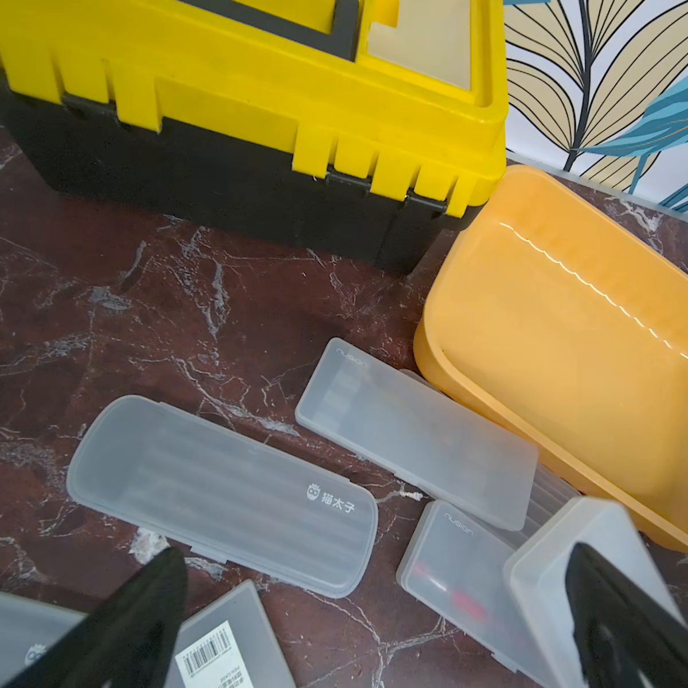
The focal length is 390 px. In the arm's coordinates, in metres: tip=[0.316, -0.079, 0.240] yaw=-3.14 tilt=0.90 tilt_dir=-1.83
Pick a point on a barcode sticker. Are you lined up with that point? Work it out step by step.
Barcode sticker: pixel (210, 663)
Going straight down, the gripper lands at: (285, 528)
Gap right in the image: about -0.041 m
Gap up in the image: about -0.071 m
Image right, in the arm's axes = (cos(yaw), sin(yaw)) = (cos(-3.14), sin(-3.14)) = (-1.000, -0.002)
Image up, in the arm's axes = (-sin(yaw), cos(yaw)) = (0.002, -1.000)
Move = gap right * image right + gap up * image up = -0.041 * (-1.000, -0.002) + (-0.071) * (0.002, -1.000) = (0.041, 0.071) m
New position = tip + move = (0.316, -0.079) + (0.041, 0.071) = (0.357, -0.008) m
Length of the move = sqrt(0.041^2 + 0.071^2) = 0.082 m
Lined up (within 0.02 m)? 0.082 >= 0.02, so no
